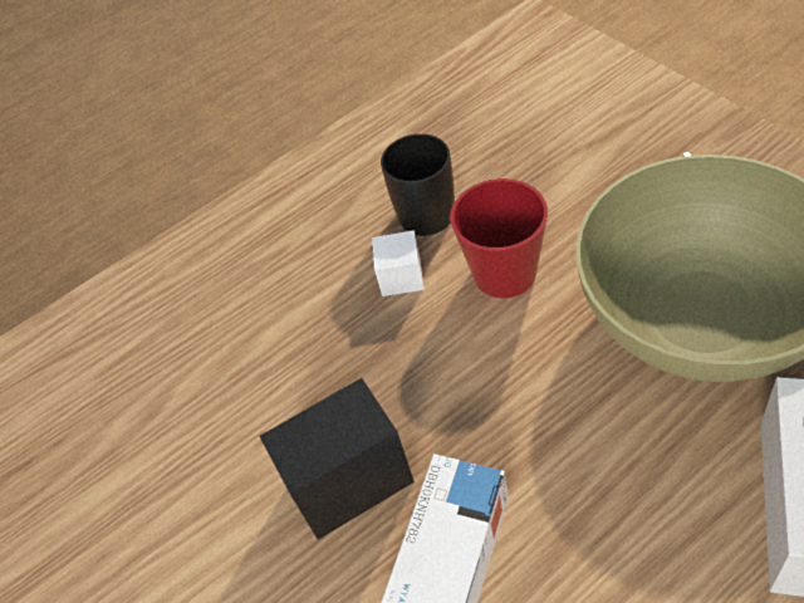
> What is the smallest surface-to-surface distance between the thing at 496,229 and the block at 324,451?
about 13.9 centimetres
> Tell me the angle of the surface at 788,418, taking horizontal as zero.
about 0°
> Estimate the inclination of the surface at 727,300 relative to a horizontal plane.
about 0°
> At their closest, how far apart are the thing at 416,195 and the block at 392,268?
about 2.2 centimetres
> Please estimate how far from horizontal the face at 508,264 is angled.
about 81°
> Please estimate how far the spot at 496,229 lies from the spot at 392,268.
about 9.6 centimetres
